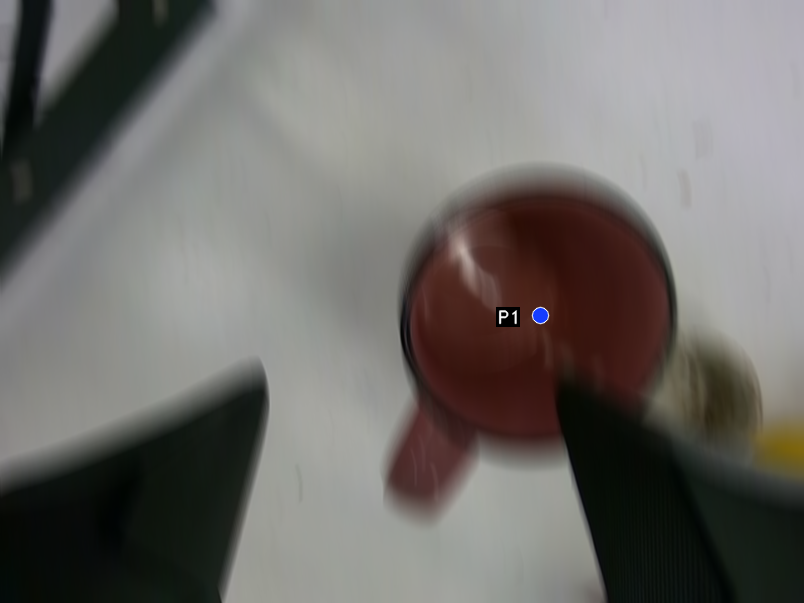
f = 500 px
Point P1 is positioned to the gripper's right.
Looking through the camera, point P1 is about 10.2 in away.
